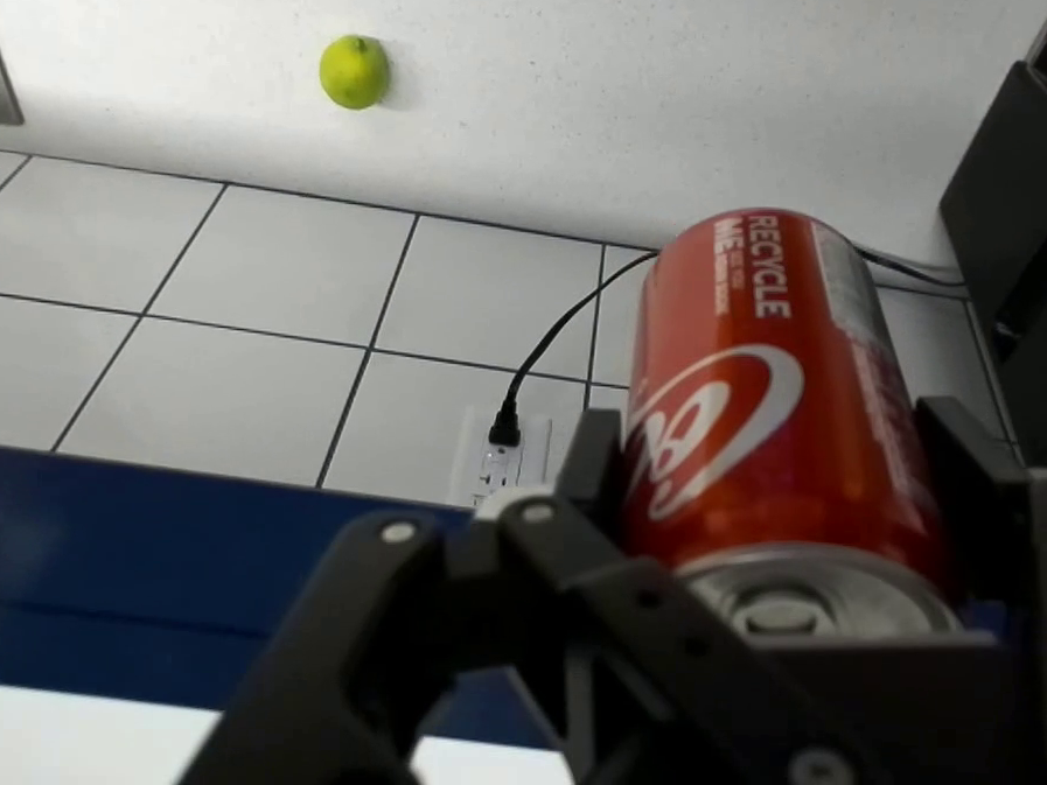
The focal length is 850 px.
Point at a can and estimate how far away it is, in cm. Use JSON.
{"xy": [780, 506], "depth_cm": 12.5}
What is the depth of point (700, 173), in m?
0.854
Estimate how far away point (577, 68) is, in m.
0.782
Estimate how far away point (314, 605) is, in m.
0.101
